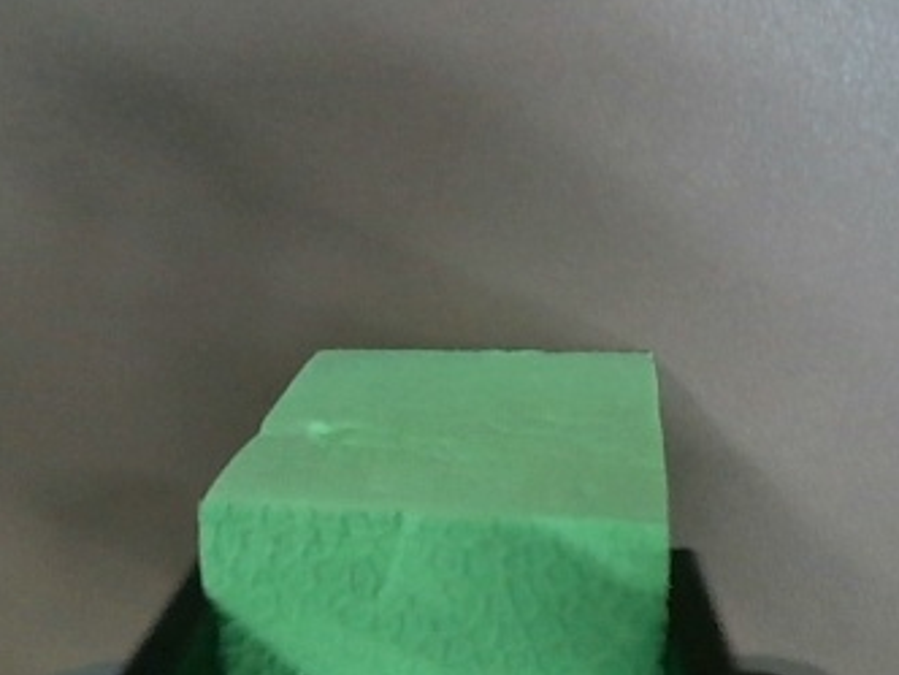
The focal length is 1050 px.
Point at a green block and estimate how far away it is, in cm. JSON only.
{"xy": [437, 532], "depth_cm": 12.2}
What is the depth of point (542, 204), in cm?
17.5
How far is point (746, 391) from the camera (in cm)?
17.8
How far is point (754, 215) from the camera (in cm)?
17.2
